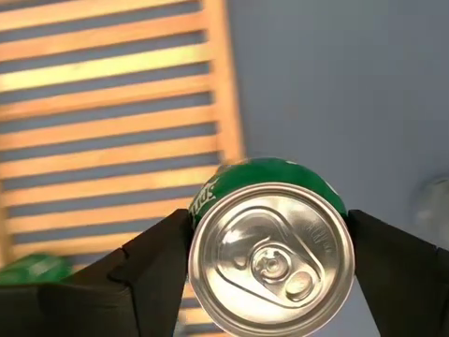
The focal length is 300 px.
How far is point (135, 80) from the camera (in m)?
0.28
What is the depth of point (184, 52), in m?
0.27
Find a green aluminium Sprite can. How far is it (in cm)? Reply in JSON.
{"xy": [272, 256], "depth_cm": 9.3}
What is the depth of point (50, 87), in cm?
28.8
